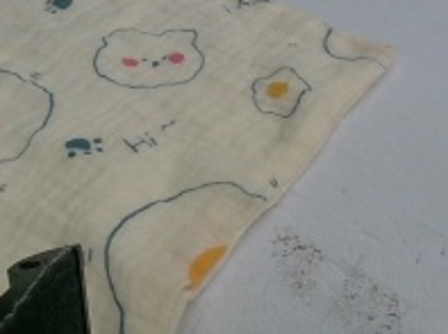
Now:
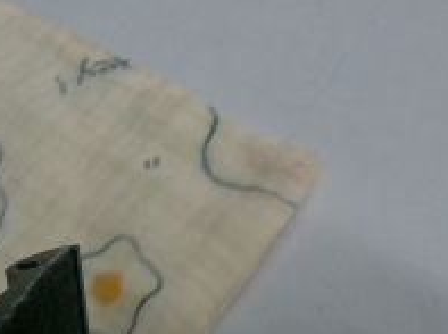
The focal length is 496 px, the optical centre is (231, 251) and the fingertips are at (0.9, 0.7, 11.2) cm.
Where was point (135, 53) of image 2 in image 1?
out of view
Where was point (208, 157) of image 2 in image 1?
[327, 44]
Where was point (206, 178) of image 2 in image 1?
[326, 54]
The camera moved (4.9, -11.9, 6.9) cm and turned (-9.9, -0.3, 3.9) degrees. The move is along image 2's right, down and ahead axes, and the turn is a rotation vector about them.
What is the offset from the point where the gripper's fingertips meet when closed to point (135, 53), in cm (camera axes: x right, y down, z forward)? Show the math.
Same point in image 1: out of view, so can't triangulate
Estimated depth ≈ 18.0 cm
Right of the camera = (x - centre x) × depth / focal length = (135 - 231) × 18.0 / 496 = -3.5 cm
Down from the camera = (y - centre y) × depth / focal length = (53 - 251) × 18.0 / 496 = -7.2 cm
From the fingertips = (right, down, depth) - fingertips = (-3.5, -7.2, 18.0) - (0.9, 0.7, 11.2) = (-4.4, -7.9, 6.8) cm
Would the fingertips close on that exact spot? no
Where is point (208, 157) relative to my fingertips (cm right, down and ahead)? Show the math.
Same point in image 1: (327, 44)
Lens distortion: small
Corrected for the turn = (327, 44) rotated by (9.9, 0.3, -3.9) degrees = (320, -73)
Shift in y = -73 - 157 = -230 px
Pixels from centre = -73 - 251 = -324 px
Depth = (focal length × move down - pixels from centre × move ahead) / shift = (496 × (-11.9) - (-324) × 6.9) / (-230) = (-5902.4 - (-2235.6)) / (-230) = -3666.8 / (-230) = 15.9 cm
Right of the camera = (x - centre x) × depth / focal length = (208 - 231) × 15.9 / 496 = -0.7 cm
Down from the camera = (y - centre y) × depth / focal length = (157 - 251) × 15.9 / 496 = -3.0 cm
From the fingertips = (right, down, depth) - fingertips = (-0.7, -3.0, 15.9) - (0.9, 0.7, 11.2) = (-1.6, -3.7, 4.7) cm
Would the fingertips close on that exact spot? no
